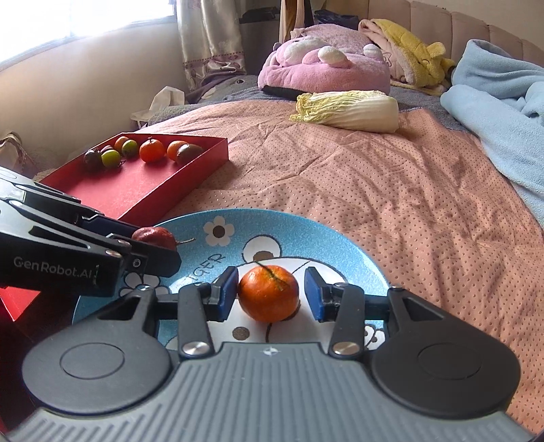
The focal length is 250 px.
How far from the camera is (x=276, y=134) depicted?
414 millimetres

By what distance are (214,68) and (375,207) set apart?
1.486 metres

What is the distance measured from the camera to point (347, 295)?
0.293 feet

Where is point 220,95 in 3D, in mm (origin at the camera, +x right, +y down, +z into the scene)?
(-271, -629, 1228)

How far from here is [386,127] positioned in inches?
15.46

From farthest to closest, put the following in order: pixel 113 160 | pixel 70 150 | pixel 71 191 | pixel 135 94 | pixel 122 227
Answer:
1. pixel 135 94
2. pixel 70 150
3. pixel 113 160
4. pixel 71 191
5. pixel 122 227

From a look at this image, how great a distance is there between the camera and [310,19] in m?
1.215

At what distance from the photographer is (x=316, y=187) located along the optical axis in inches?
11.30

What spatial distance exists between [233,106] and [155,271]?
1.613 ft

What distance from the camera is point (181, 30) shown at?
121.3 cm

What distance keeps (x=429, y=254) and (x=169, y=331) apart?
0.656ft

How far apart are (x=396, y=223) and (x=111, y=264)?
22.6cm

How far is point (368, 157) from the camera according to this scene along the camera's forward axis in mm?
316

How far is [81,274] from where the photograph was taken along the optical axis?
0.241 ft

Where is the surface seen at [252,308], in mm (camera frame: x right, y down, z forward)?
(-10, 49, 125)

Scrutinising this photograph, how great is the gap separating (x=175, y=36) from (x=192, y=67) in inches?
10.20

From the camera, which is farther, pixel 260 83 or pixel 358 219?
pixel 260 83

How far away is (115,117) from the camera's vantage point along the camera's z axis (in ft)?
3.727

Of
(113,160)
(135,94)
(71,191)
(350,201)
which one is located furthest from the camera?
(135,94)

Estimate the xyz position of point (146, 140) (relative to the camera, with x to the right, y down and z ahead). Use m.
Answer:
(-0.217, -0.127, 0.390)

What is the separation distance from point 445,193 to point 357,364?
27.6 centimetres

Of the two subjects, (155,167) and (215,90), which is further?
(215,90)

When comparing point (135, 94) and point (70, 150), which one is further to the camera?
point (135, 94)
